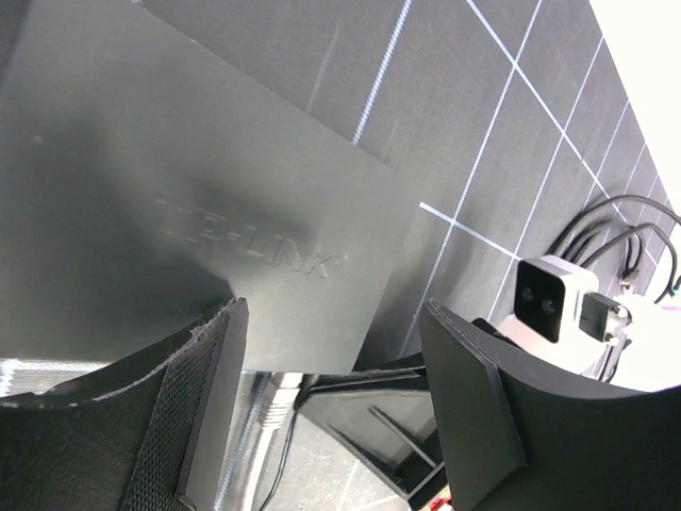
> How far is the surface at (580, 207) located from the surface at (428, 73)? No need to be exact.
roughly 28 cm
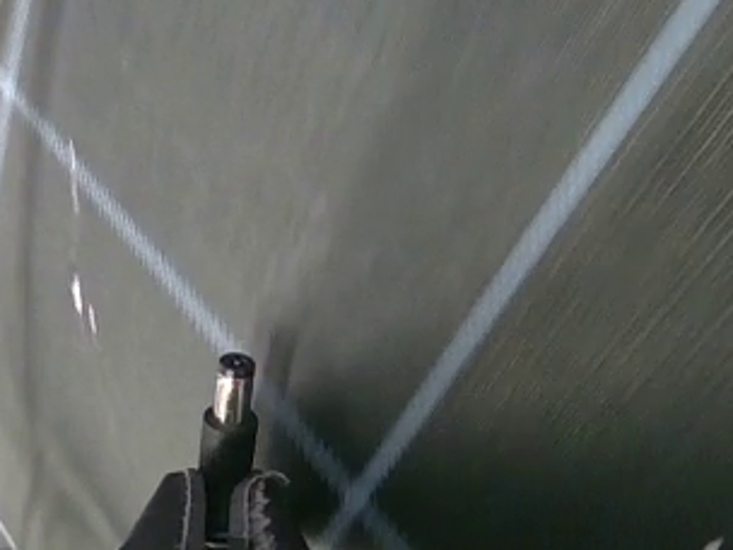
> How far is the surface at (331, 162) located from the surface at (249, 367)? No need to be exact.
roughly 3 cm
